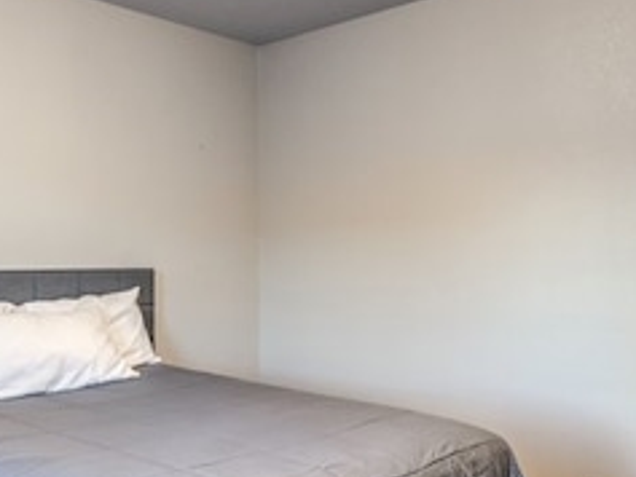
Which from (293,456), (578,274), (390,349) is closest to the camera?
(293,456)

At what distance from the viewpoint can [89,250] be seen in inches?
141

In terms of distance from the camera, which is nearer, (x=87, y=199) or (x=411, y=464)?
(x=411, y=464)

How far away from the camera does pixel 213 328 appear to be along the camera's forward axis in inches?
166

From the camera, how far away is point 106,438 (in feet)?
6.71

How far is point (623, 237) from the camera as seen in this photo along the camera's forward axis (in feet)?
10.5

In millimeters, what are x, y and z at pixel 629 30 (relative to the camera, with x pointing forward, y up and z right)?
(3168, 840, 1231)

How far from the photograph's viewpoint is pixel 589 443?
10.7 ft

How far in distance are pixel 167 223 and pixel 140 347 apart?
89 cm

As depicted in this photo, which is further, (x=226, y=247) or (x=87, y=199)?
(x=226, y=247)

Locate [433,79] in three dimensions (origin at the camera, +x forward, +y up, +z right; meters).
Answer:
(3.77, 0.79, 0.54)

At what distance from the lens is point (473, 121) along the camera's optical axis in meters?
3.62

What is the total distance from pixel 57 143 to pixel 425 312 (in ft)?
6.44

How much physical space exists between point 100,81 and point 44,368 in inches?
63.9

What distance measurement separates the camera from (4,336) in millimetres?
2595

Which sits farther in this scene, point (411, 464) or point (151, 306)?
point (151, 306)

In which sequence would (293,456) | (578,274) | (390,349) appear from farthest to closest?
(390,349) → (578,274) → (293,456)

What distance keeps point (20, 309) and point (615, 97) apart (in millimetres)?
2554

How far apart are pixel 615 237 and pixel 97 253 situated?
2.33m

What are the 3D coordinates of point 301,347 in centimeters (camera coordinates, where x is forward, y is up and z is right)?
(429, -62, -12)

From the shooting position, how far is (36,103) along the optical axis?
336 cm

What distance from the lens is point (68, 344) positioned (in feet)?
9.02

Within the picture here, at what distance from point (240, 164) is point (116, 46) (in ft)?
3.46
